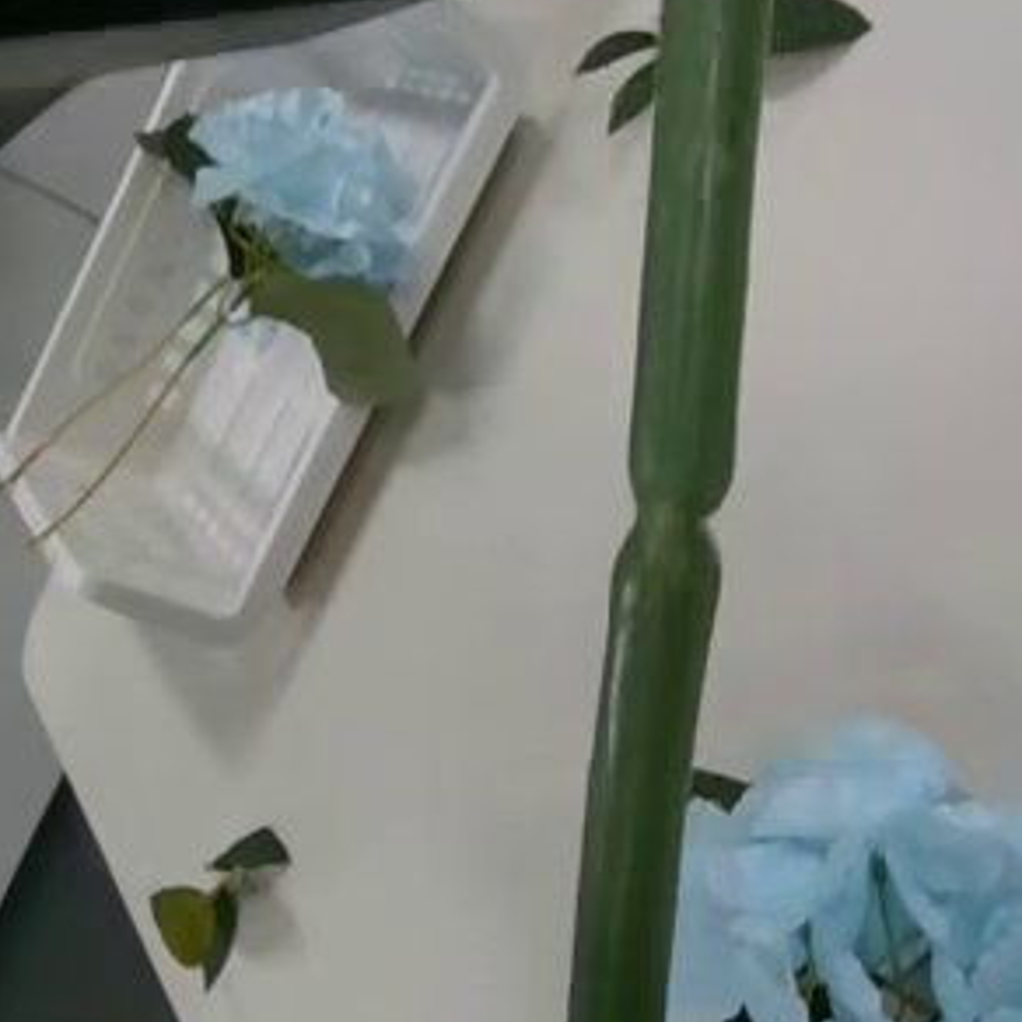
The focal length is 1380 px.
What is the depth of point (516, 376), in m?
0.684
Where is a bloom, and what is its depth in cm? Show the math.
Position in the image: (309, 180)
Edge pixels: (194, 190), (414, 190)
Size in the image = 414 − 194 = 220 px
Real size ≈ 11.6 cm
Depth = focal length × real size ÷ size in the image = 1380 × 11.6 ÷ 220 = 72.8 cm
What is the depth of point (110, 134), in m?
2.273
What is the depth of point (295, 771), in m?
0.724
